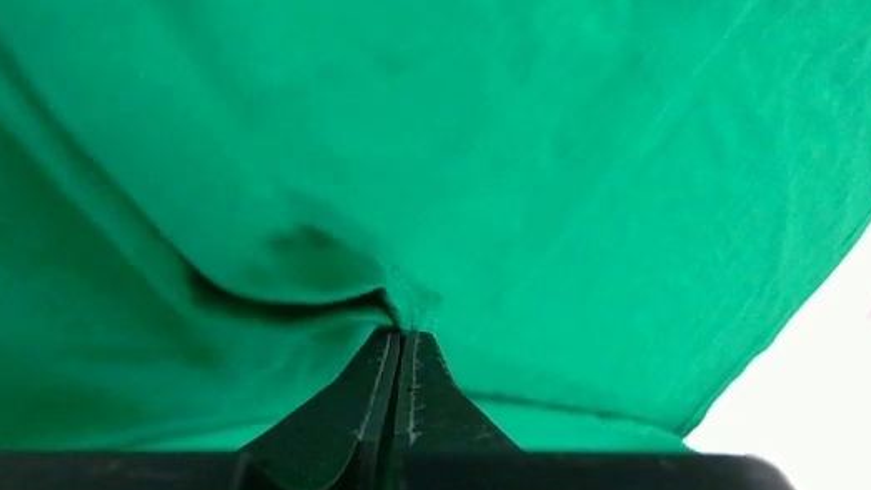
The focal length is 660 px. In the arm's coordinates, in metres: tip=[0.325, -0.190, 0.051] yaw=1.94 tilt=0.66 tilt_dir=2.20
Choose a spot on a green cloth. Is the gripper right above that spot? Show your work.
Green cloth: at (560, 119)
Spot straight below the gripper: (318, 255)
Gap right in the image: about 0.081 m
Gap up in the image: about 0.016 m
Image right, in the arm's axes = (cos(yaw), sin(yaw)) = (cos(1.94), sin(1.94)) = (-0.361, 0.933)
Image up, in the arm's axes = (-sin(yaw), cos(yaw)) = (-0.933, -0.361)
Move = gap right * image right + gap up * image up = 0.081 * (-0.361, 0.933) + 0.016 * (-0.933, -0.361) = (-0.044, 0.070) m
Goal = tip + move = (0.325, -0.190) + (-0.044, 0.070) = (0.281, -0.120) m
Length of the move = sqrt((-0.044)^2 + 0.070^2) = 0.083 m
Lined up (within 0.02 m)? 0.083 >= 0.02, so no
